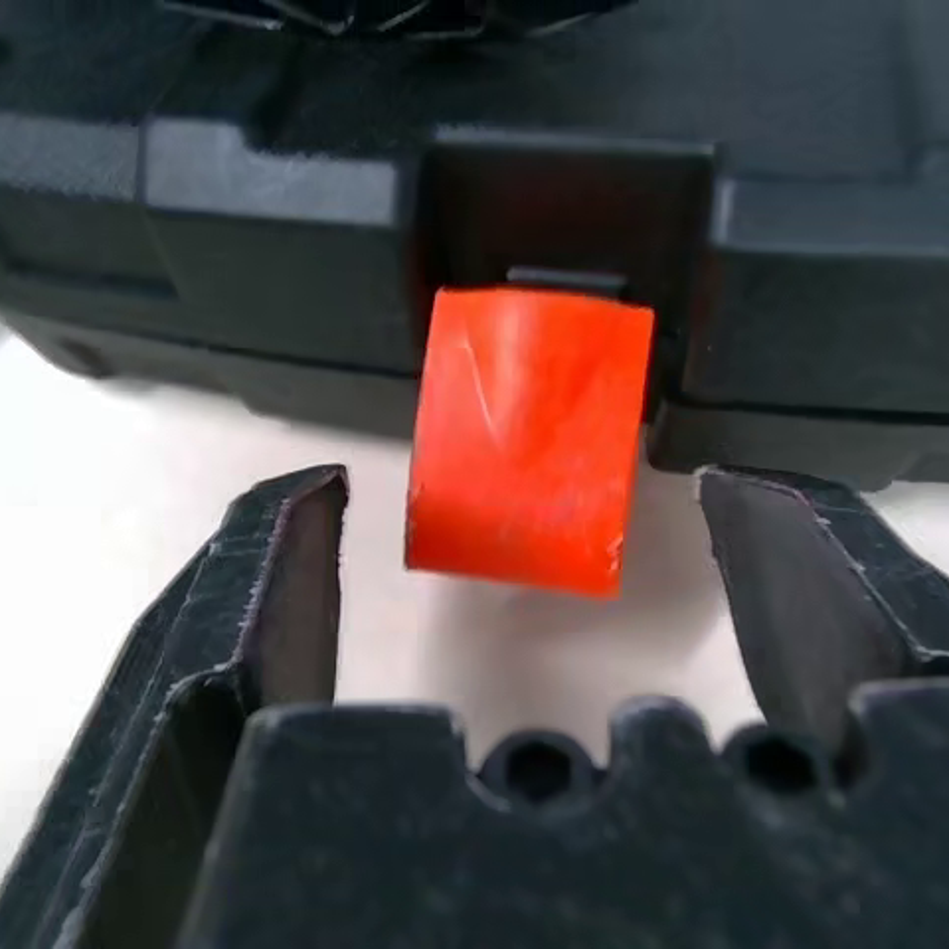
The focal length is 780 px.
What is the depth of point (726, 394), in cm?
10.6
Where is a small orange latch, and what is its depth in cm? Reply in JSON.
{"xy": [528, 437], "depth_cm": 9.3}
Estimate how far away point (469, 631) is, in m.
0.127
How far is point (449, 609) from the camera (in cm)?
12.9
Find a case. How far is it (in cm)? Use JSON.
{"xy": [876, 220], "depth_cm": 8.3}
